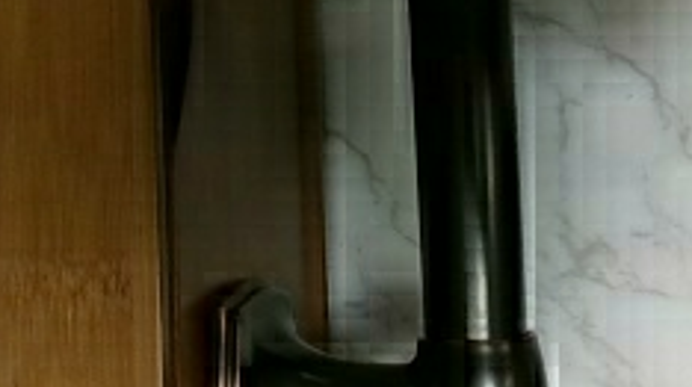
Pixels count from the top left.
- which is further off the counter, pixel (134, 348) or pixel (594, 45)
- Pixel (134, 348) is higher.
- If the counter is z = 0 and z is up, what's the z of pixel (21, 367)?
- Its height is 13.0 centimeters.
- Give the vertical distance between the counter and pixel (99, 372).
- Its height is 13.0 centimeters.
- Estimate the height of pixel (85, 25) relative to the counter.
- Its height is 13.0 centimeters.
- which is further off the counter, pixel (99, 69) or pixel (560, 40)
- Pixel (99, 69) is higher.
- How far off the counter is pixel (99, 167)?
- Its height is 13.0 centimeters.
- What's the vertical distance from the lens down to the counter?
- It's 26.8 centimeters up.
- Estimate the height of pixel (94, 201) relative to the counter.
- It's 13.0 centimeters up.
